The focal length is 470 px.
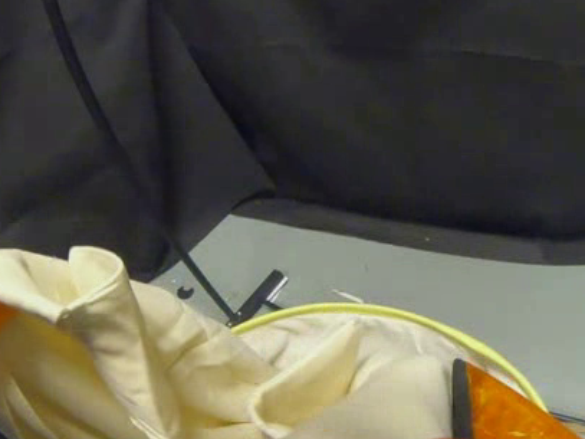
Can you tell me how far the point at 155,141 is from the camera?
1.06 metres

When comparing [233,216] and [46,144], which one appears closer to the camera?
[46,144]

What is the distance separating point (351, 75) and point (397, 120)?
13.8 centimetres

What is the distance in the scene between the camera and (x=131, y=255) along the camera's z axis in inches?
47.91

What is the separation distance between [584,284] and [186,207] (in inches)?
39.17

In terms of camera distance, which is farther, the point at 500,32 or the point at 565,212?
the point at 565,212

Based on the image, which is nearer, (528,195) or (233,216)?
(528,195)

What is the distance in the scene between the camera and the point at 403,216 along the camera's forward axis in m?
1.07

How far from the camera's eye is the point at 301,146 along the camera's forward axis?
1.01 meters

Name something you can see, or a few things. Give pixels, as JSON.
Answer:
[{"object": "garment", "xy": [151, 366]}, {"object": "hamper", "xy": [381, 313]}]

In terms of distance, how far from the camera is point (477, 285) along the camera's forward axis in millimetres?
962

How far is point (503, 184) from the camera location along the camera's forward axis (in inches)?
35.30

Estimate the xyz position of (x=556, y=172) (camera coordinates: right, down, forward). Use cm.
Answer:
(53.7, -10.6, 82.4)

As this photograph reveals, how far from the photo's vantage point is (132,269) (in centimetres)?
123.3

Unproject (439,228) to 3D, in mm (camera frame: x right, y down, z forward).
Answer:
(350, 26, 1065)

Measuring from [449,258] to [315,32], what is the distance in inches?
25.49

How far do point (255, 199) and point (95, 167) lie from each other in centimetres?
41.6

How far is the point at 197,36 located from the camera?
88.9cm
